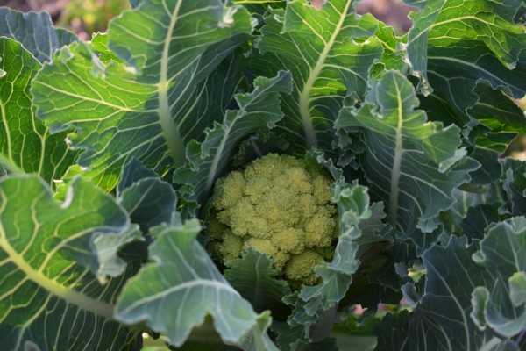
Query: Depth reading at the outer leaf @ x=408, y=154, in mm? Digits only.
Result: 965
Query: In the actual world, the outer leaf @ x=408, y=154 is how far from the broccoli crown @ x=276, y=215, in mm? Digits only.
Result: 161
Query: What's the z-distance of the large green leaf @ x=340, y=264 from the camera, in mm? Digits only.
Result: 910
Query: Quick one: the spot at pixel x=81, y=206 or the broccoli crown @ x=276, y=215, which is farther out from the camera?
Result: broccoli crown @ x=276, y=215
Query: Which is the more faraway one, the spot at pixel x=346, y=142 or the spot at pixel x=158, y=28?
Result: spot at pixel x=346, y=142
Query: Need depth of the spot at pixel x=98, y=297 from the camera. (Unit: mm) Digits only.
Result: 964
Query: Estimate the true distance between the large green leaf @ x=340, y=264 and the spot at pixel x=98, y=297. (Unit: mm) Digits only.
Result: 245
